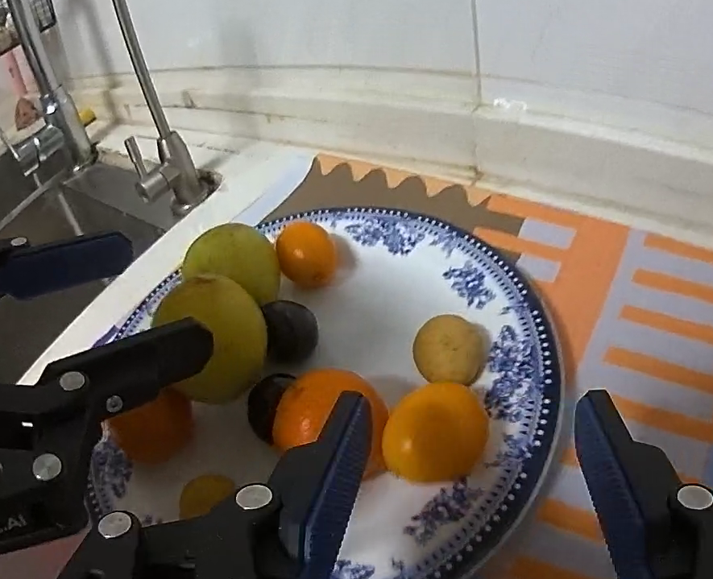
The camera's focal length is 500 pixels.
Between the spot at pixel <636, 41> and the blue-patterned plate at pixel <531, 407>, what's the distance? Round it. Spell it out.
Seven inches

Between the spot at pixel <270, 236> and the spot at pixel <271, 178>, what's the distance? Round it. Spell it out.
Four inches

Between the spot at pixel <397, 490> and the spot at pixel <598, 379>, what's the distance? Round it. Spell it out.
Four inches

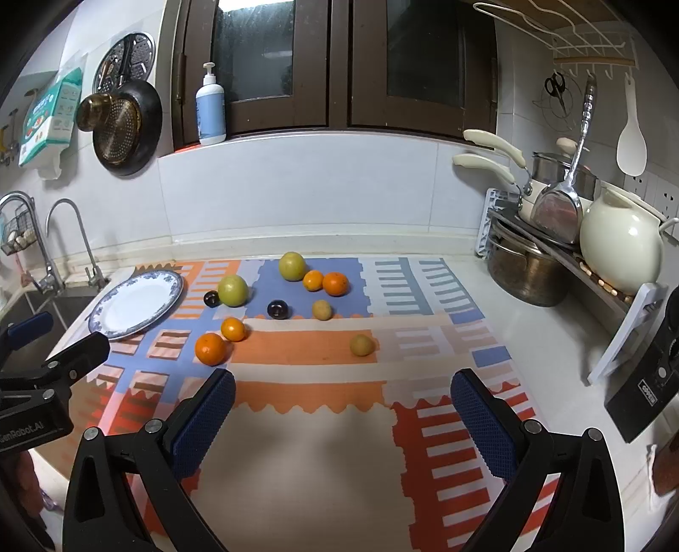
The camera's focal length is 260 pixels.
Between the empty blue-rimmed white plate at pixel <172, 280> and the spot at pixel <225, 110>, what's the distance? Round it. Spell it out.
Fifteen inches

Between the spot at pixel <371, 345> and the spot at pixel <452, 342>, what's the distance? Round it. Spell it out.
Four inches

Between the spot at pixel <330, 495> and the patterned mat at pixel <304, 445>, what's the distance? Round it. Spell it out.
Two inches

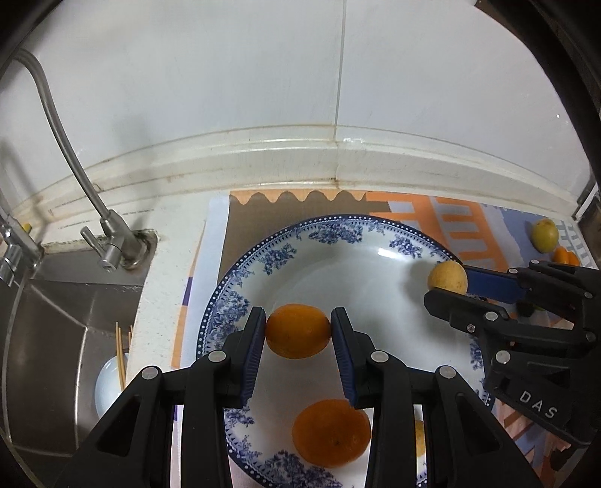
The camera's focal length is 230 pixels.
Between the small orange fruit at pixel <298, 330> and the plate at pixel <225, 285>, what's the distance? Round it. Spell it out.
Three inches

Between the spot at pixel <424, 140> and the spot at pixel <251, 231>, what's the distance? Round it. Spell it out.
Eight inches

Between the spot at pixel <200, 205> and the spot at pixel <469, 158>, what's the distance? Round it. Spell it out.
Thirteen inches

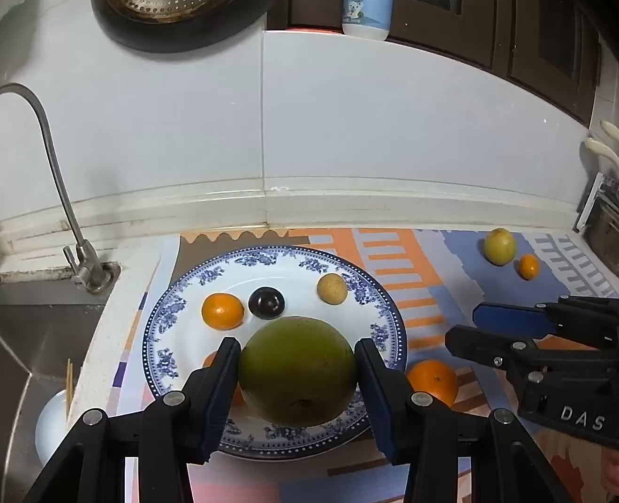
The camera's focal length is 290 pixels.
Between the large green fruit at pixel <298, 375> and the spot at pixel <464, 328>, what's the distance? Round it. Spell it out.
Four inches

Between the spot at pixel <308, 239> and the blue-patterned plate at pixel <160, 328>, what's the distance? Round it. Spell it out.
Eight inches

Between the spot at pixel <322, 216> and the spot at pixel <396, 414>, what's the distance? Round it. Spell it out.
Thirteen inches

